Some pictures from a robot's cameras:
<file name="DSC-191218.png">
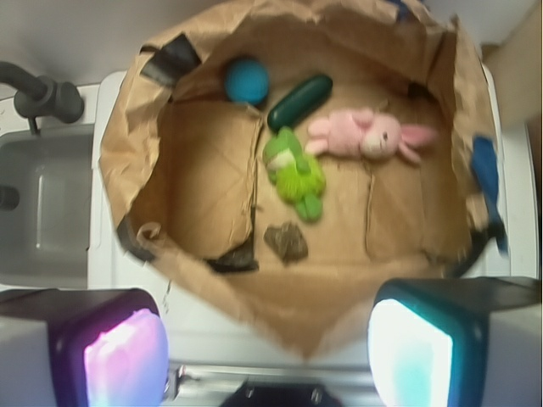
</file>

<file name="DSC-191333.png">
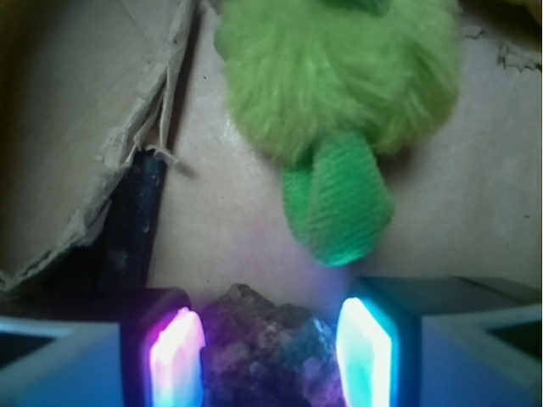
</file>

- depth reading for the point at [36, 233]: 9 centimetres
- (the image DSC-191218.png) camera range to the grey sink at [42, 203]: 31 centimetres
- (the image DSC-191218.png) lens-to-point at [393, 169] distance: 26 centimetres
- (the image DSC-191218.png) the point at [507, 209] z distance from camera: 25 centimetres
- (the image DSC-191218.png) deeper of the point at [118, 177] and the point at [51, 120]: The point at [51, 120]
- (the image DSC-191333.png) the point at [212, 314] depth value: 7 centimetres
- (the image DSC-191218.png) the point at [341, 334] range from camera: 13 centimetres
